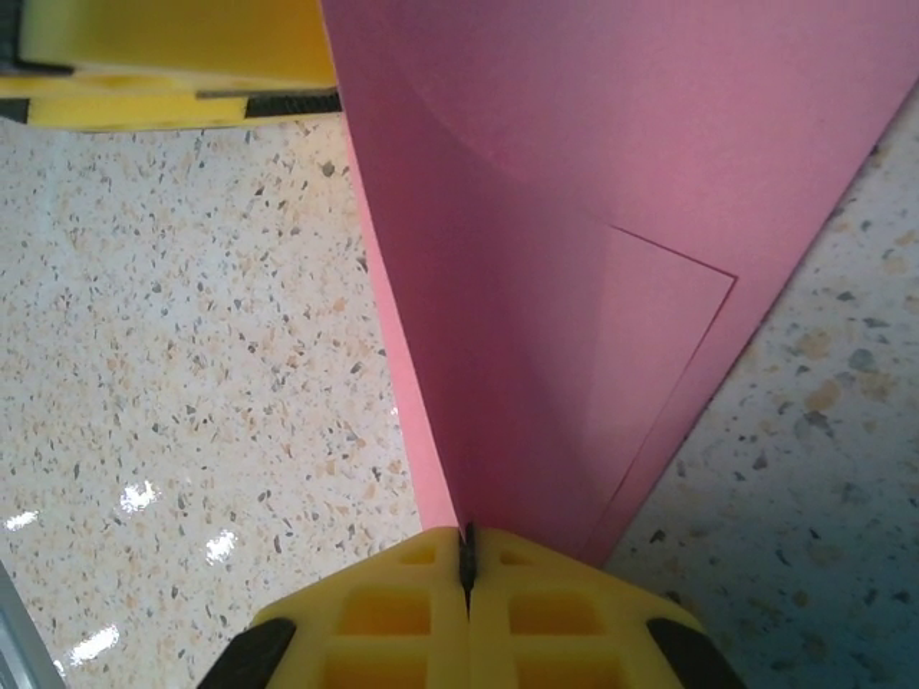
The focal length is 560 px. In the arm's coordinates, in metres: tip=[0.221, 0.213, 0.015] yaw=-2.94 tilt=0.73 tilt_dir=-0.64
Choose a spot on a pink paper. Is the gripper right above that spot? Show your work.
Pink paper: at (521, 129)
Spot straight below the gripper: (495, 545)
Error right in the image ≈ 0.009 m
Error up in the image ≈ 0.073 m
Image right, in the arm's axes = (cos(yaw), sin(yaw)) = (cos(-2.94), sin(-2.94)) = (-0.980, -0.200)
Image up, in the arm's axes = (-sin(yaw), cos(yaw)) = (0.200, -0.980)
Move = error right × image right + error up × image up = 0.009 × (-0.980, -0.200) + 0.073 × (0.200, -0.980) = (0.006, -0.073) m
Goal = tip + move = (0.221, 0.213) + (0.006, -0.073) = (0.227, 0.140) m
Distance to move = √(0.006² + (-0.073)²) = 0.073 m
Lined up (within 0.02 m)? 0.073 ≥ 0.02, so no
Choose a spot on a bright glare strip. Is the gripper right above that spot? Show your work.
Bright glare strip: at (104, 639)
Spot straight below the gripper: (495, 545)
Error right in the image ≈ -0.139 m
Error up in the image ≈ -0.049 m
Image right, in the arm's axes = (cos(yaw), sin(yaw)) = (cos(-2.94), sin(-2.94)) = (-0.980, -0.200)
Image up, in the arm's axes = (-sin(yaw), cos(yaw)) = (0.200, -0.980)
Move = error right × image right + error up × image up = -0.139 × (-0.980, -0.200) + (-0.049) × (0.200, -0.980) = (0.126, 0.076) m
Goal = tip + move = (0.221, 0.213) + (0.126, 0.076) = (0.347, 0.289) m
Distance to move = √(0.126² + 0.076²) = 0.147 m
Lined up (within 0.02 m)? 0.147 ≥ 0.02, so no
